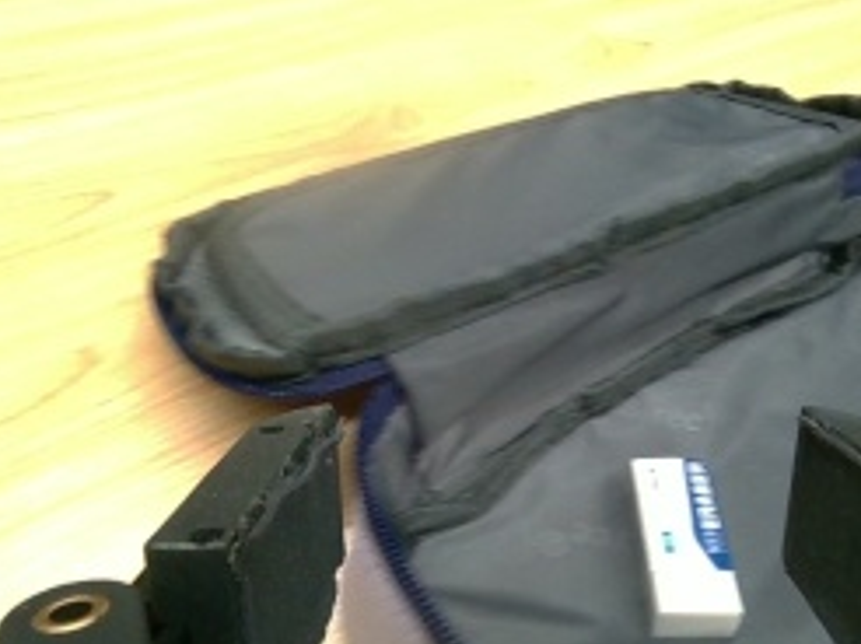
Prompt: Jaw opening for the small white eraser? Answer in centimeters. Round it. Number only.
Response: 2

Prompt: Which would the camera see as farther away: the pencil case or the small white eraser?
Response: pencil case

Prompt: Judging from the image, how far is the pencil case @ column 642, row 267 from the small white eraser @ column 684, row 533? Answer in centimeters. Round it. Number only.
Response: 7

